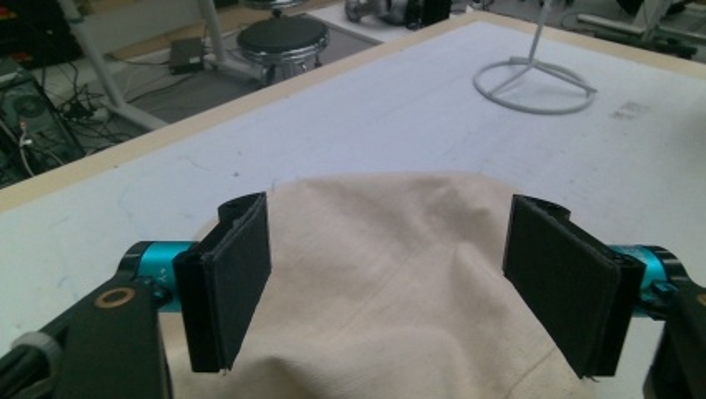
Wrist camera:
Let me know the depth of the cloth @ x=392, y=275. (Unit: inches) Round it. Measured from the camera, the cloth @ x=392, y=275 is 9 in away.
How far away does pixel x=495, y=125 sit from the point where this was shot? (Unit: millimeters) Pixel x=495, y=125 lies at roughly 382 mm from the camera.
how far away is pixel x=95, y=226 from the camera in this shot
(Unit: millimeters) The estimated depth of pixel x=95, y=226 from the camera is 292 mm.
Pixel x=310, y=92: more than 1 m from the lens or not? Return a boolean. false
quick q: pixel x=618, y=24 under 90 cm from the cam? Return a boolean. false
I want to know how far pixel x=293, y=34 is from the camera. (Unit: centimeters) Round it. Pixel x=293, y=34 has a depth from the camera of 123 cm.
